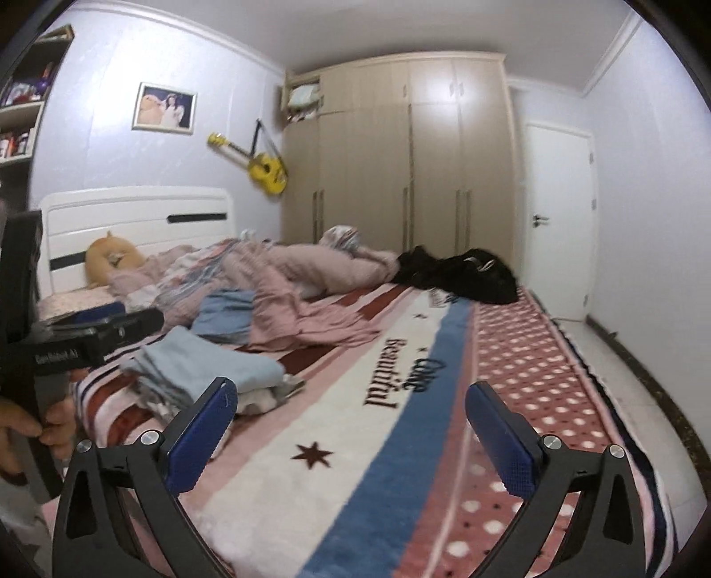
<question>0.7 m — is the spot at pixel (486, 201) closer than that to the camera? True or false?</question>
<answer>false</answer>
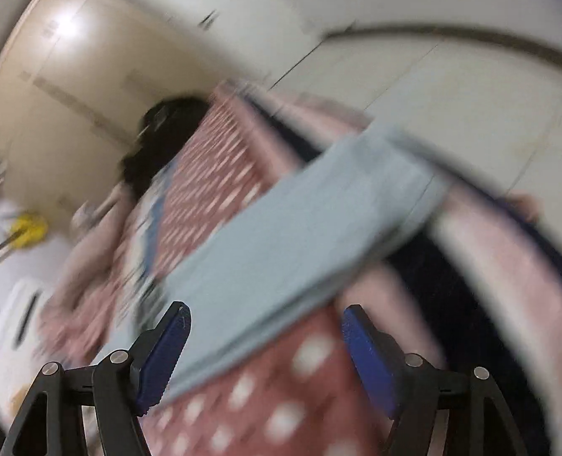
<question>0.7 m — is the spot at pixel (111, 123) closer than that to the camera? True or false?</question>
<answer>false</answer>
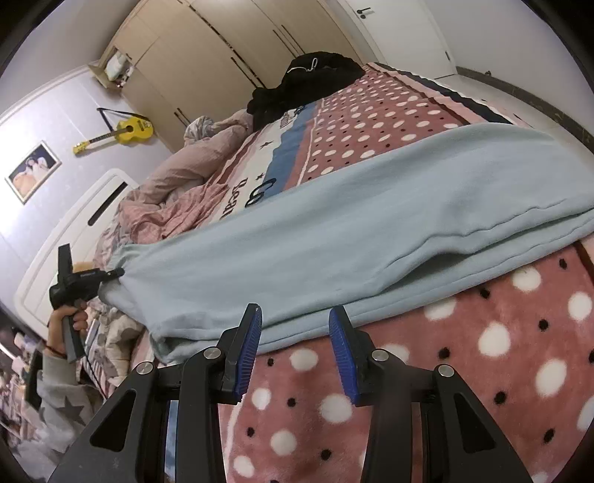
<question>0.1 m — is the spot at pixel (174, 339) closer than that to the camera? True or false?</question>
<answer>false</answer>
